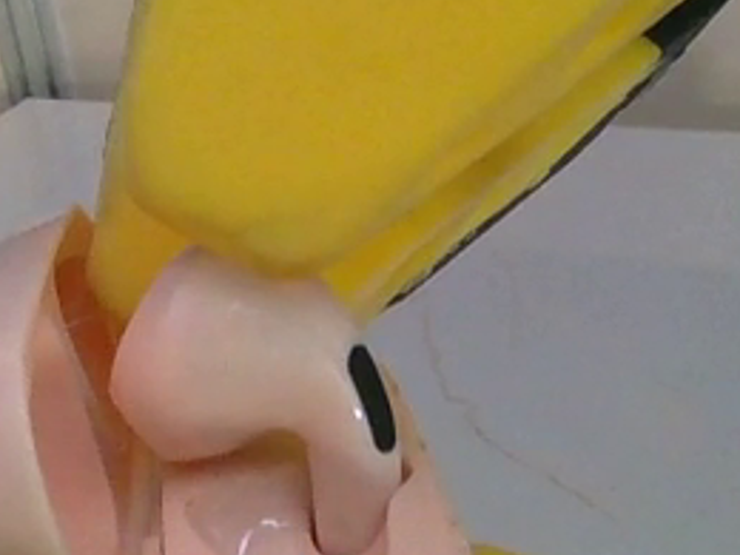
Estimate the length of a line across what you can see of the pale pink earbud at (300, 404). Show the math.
Actual size ≈ 1.9 cm
Opposite edges: (138, 308), (399, 464)
Apparent size = √((399 - 138)² + (464 - 308)²) = 304 px
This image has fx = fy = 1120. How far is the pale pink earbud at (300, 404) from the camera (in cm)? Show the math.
Depth = focal length × actual size / apparent size = 1120 × 1.9 / 304 = 7.0 cm
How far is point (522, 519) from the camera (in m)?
0.363
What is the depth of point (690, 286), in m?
0.477
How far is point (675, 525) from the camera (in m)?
0.352
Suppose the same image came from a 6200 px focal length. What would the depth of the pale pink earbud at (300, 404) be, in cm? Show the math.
Depth = focal length × actual size / apparent size = 6200 × 1.9 / 304 = 38.8 cm
